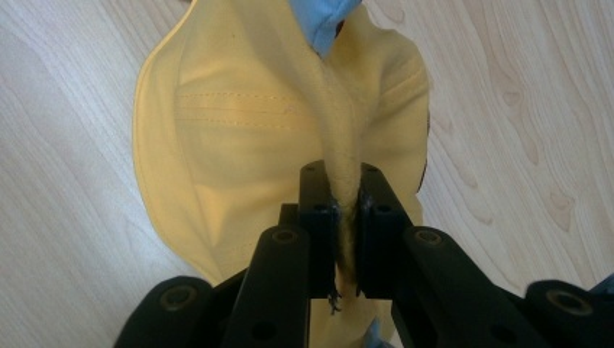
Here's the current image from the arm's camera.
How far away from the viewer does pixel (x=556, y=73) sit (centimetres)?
About 24.8cm.
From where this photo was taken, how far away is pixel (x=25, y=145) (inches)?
About 7.0in.
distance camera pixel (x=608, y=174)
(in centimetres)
About 26.8cm.
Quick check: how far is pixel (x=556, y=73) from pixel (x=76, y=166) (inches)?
About 13.8in.
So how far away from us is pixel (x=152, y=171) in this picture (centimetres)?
About 18.6cm.
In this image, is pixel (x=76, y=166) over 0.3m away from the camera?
No.
